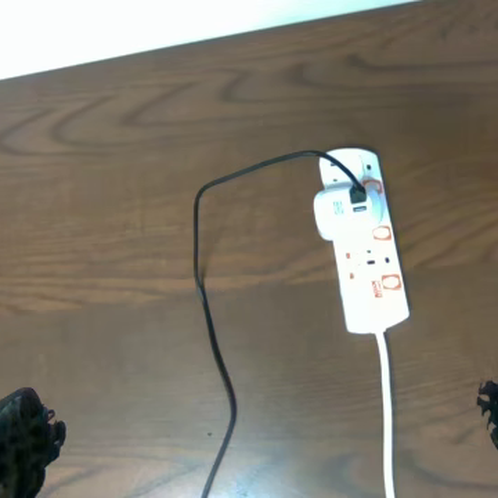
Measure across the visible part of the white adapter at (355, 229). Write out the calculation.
Real span ≈ 20.6 cm
Opposite edges: (339, 150), (377, 333)
Span in pixels = √((377 - 339)² + (333 - 150)²) = 187 px
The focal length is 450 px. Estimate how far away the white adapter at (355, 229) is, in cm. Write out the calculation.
Depth = focal length × real span / span in pixels = 450 × 20.6 / 187 = 49.6 cm
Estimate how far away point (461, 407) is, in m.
0.448
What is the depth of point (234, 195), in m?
0.548
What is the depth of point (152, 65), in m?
0.618
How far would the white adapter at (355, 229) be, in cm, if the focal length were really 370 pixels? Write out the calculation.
Depth = focal length × real span / span in pixels = 370 × 20.6 / 187 = 40.8 cm
